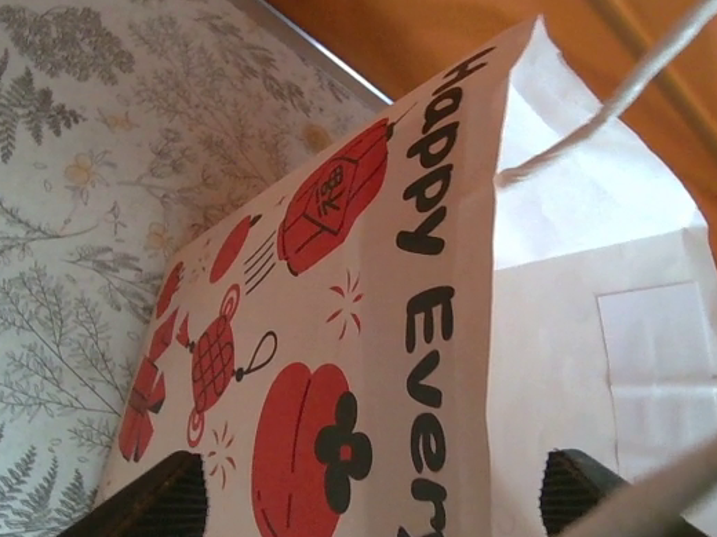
How much is the distance from point column 629, row 377 to point column 567, row 183?
Options: 0.085 m | 0.122 m | 0.174 m | 0.248 m
0.085 m
Checking: how far is point column 679, row 349 from my camera right now?
Options: 0.204 m | 0.313 m
0.204 m
Distance, point column 330, row 18 to point column 603, row 405?
Options: 0.210 m | 0.113 m | 0.726 m | 0.390 m
0.390 m
distance from point column 393, row 119 to point column 679, row 349?
Options: 0.209 m | 0.142 m | 0.451 m | 0.307 m
0.142 m
Is point column 603, row 405 at less than 0.09 m from the camera?
Options: Yes | No
No
What is the range offset of point column 330, row 18 behind point column 629, row 377?
Options: 0.169 m | 0.253 m
0.253 m
